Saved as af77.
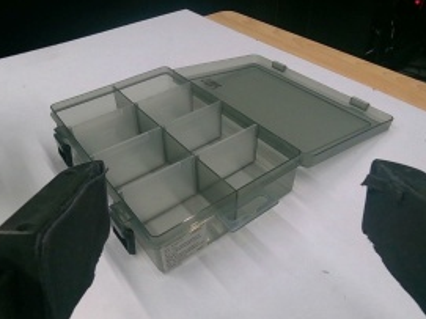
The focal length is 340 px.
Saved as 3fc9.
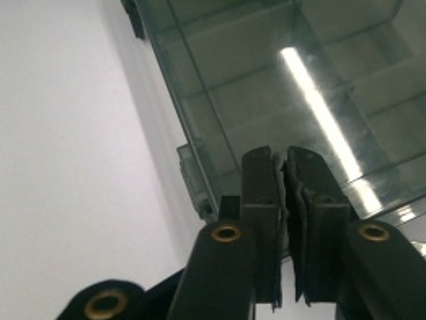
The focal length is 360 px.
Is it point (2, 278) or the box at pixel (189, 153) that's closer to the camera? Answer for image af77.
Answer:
Point (2, 278)
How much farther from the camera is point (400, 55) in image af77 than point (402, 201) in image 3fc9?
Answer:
1620 millimeters
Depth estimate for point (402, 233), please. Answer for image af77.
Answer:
77 millimeters
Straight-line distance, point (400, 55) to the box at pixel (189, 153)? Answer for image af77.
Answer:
1838 millimeters
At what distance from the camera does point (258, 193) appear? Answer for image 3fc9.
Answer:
81 millimeters
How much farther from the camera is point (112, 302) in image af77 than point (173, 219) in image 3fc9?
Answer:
44 millimeters
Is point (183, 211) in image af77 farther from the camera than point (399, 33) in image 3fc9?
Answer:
Yes
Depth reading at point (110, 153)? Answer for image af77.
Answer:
266 millimeters
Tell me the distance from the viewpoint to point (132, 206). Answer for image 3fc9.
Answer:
175 millimeters
